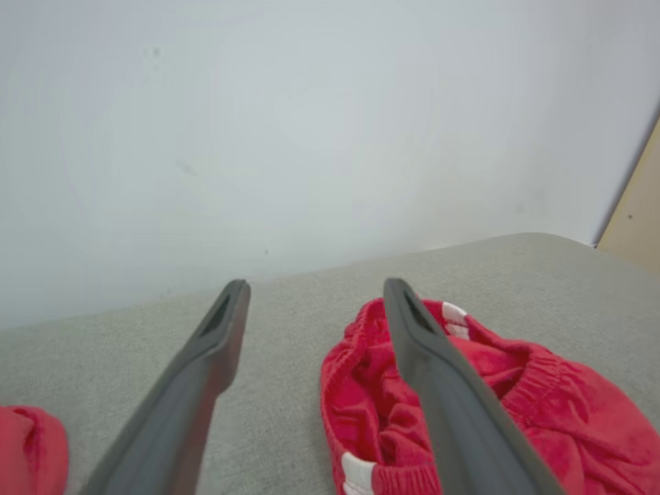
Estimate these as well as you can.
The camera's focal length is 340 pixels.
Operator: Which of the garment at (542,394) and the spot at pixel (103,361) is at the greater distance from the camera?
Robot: spot at pixel (103,361)
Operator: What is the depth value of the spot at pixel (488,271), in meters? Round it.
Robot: 0.45
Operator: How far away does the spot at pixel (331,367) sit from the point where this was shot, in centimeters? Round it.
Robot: 22
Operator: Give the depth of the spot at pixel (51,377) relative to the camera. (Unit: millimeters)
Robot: 229
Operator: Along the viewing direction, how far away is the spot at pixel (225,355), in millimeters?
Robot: 78
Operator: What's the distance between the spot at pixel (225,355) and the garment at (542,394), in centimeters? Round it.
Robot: 16
